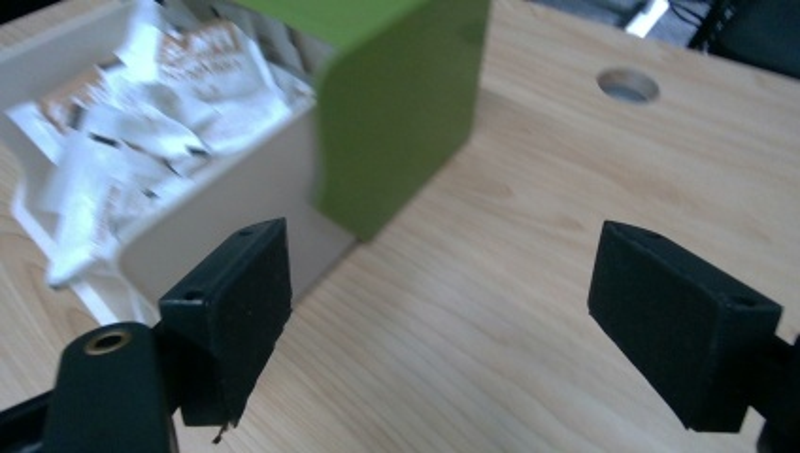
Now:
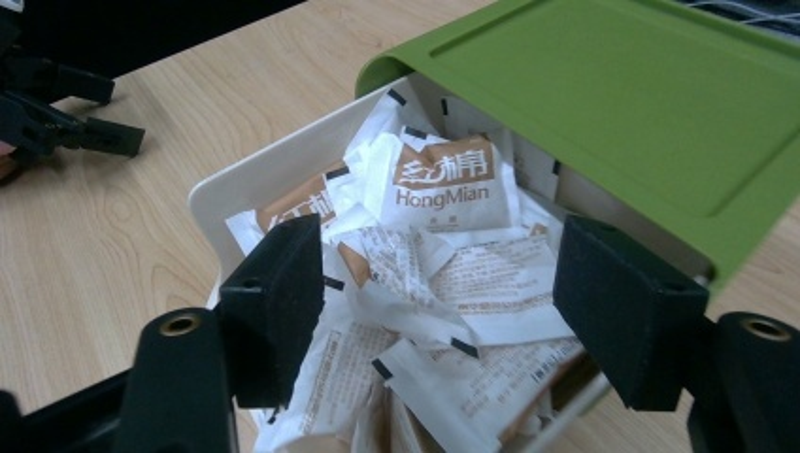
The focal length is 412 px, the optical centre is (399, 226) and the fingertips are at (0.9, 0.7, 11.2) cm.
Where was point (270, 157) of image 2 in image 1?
[45, 51]
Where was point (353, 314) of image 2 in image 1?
[131, 166]
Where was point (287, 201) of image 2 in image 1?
[64, 89]
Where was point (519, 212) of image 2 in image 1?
[273, 79]
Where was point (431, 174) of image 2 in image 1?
[187, 53]
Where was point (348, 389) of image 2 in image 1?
[132, 224]
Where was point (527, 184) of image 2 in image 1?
[279, 60]
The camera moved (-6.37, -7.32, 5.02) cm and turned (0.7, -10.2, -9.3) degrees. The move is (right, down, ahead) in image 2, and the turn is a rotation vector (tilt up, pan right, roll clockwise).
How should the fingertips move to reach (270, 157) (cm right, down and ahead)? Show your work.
Same point in image 1: (45, 51)
Lens distortion: small
Corrected for the turn = (45, 51) rotated by (-0.7, 10.2, 9.3) degrees = (185, 34)
Disparity in y = 34 - 157 = -123 px
Pixels from centre = 34 - 226 = -192 px
Depth = (focal length × move down - pixels from centre × move ahead) / disparity = (412 × (-7.32) - (-192) × 5.02) / (-123) = (-3015.84 - (-963.84)) / (-123) = -2052 / (-123) = 16.7 cm
Right of the camera = (x - centre x) × depth / focal length = (270 - 399) × 16.7 / 412 = -5.2 cm
Down from the camera = (y - centre y) × depth / focal length = (157 - 226) × 16.7 / 412 = -2.8 cm
From the fingertips = (right, down, depth) - fingertips = (-5.2, -2.8, 16.7) - (0.9, 0.7, 11.2) = (-6.1, -3.5, 5.5) cm
Between the fingers? no
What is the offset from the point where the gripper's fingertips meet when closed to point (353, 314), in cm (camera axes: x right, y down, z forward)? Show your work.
Same point in image 1: (131, 166)
Lens distortion: small
Corrected for the turn = (131, 166) rotated by (-0.7, 10.2, 9.3) degrees = (237, 143)
Disparity in y = 143 - 314 = -171 px
Pixels from centre = 143 - 226 = -83 px
Depth = (focal length × move down - pixels from centre × move ahead) / disparity = (412 × (-7.32) - (-83) × 5.02) / (-171) = (-3015.84 - (-416.66)) / (-171) = -2599.18 / (-171) = 15.2 cm
Right of the camera = (x - centre x) × depth / focal length = (353 - 399) × 15.2 / 412 = -1.7 cm
Down from the camera = (y - centre y) × depth / focal length = (314 - 226) × 15.2 / 412 = 3.2 cm
From the fingertips = (right, down, depth) - fingertips = (-1.7, 3.2, 15.2) - (0.9, 0.7, 11.2) = (-2.6, 2.5, 4.0) cm
Between the fingers? no
